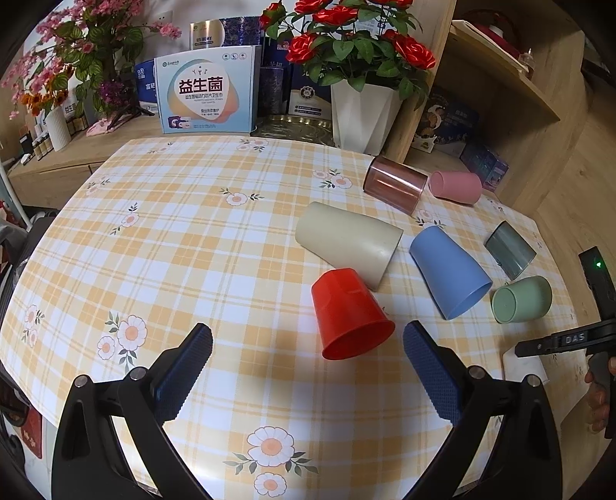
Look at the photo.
**Check whether the distance from the camera to the spot at pixel (315,105) is below 1000 millimeters.**
Yes

**Who's closer to the camera, the spot at pixel (363,318) or the spot at pixel (368,97)?**
The spot at pixel (363,318)

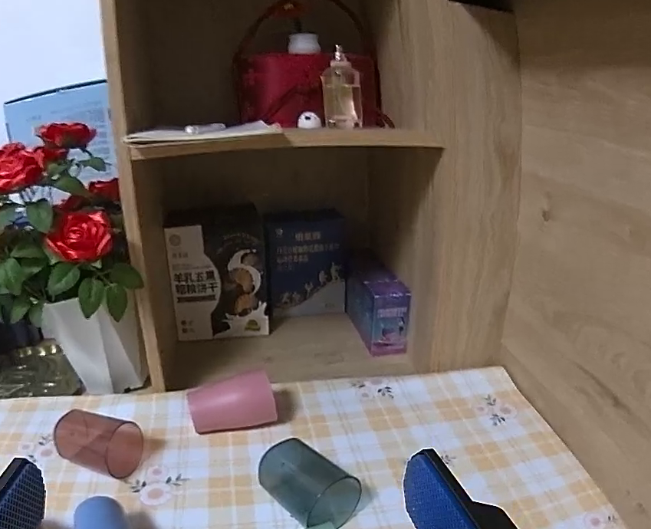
**Check whether the distance from the camera to the spot at pixel (269,438) is below 800 millimeters.**
Yes

